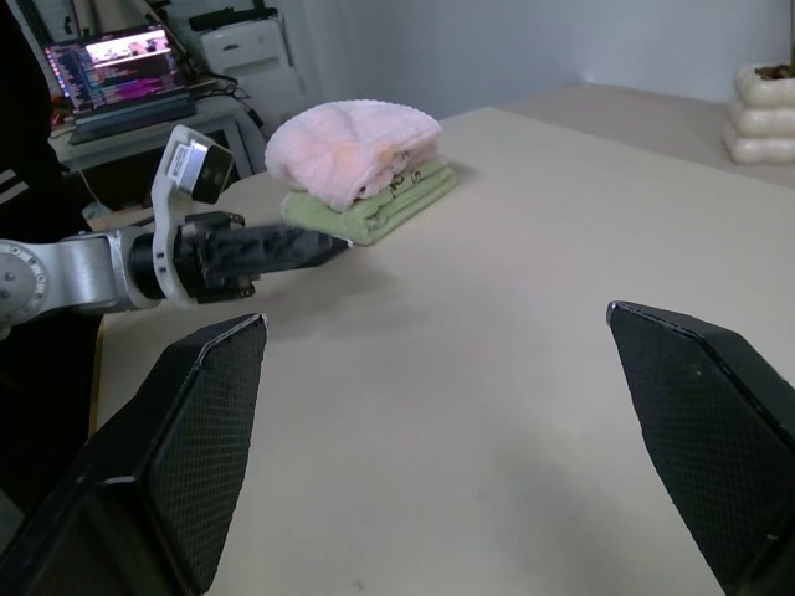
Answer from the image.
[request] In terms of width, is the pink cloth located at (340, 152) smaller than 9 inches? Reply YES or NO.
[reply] YES
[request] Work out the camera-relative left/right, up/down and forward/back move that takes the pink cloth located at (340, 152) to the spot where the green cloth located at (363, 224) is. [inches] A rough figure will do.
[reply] 1 inch to the right; 3 inches down; 0 inches back
